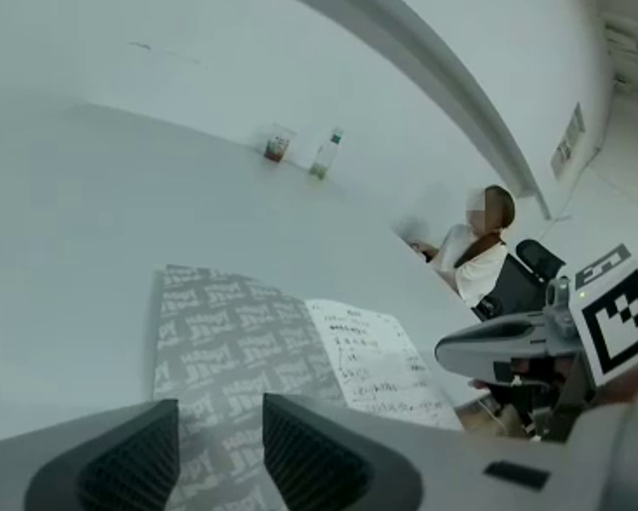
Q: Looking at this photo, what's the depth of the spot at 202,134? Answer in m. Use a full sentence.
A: The spot at 202,134 is at a depth of 0.765 m.
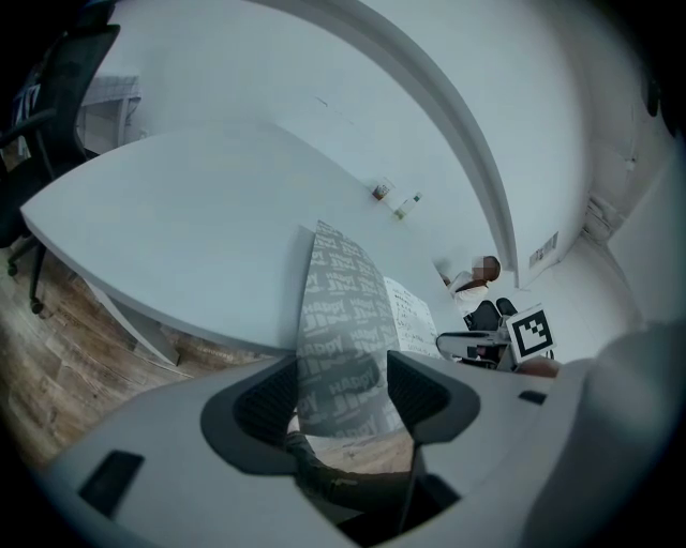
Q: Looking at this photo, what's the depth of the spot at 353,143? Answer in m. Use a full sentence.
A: The spot at 353,143 is at a depth of 0.729 m.
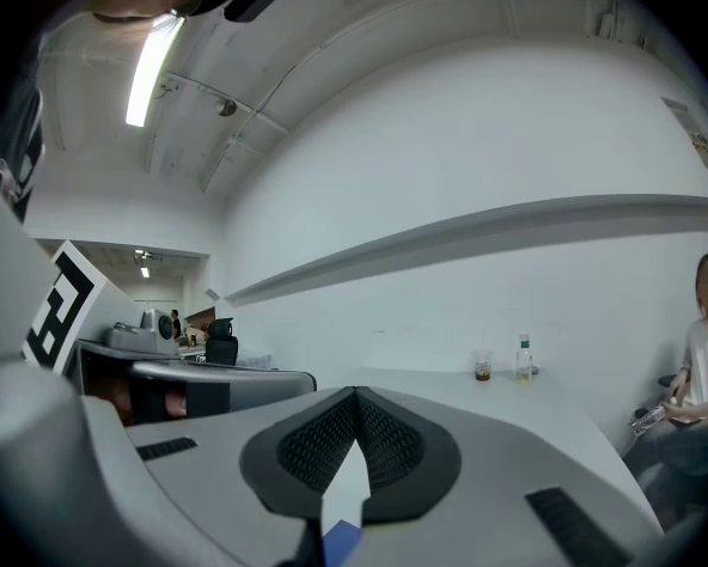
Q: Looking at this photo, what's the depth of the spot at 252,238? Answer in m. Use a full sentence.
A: The spot at 252,238 is at a depth of 1.723 m.
